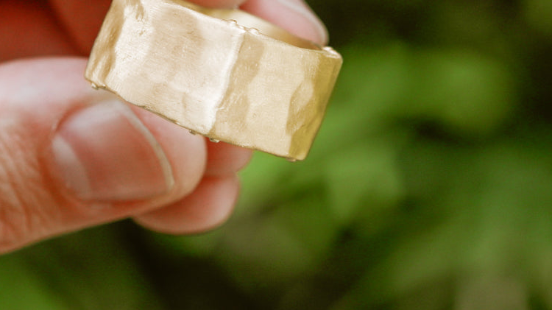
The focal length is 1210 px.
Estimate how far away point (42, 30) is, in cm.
16.2
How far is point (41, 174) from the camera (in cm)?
13.1
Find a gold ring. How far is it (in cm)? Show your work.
Pixel: (213, 69)
Edge pixels: (101, 29), (325, 110)
Size in the image = √((325 - 101)² + (110 - 29)²) = 238 px
True size ≈ 2.2 cm
Depth = focal length × true size / size in the image = 1210 × 2.2 / 238 = 11.2 cm
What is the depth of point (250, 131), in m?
0.112
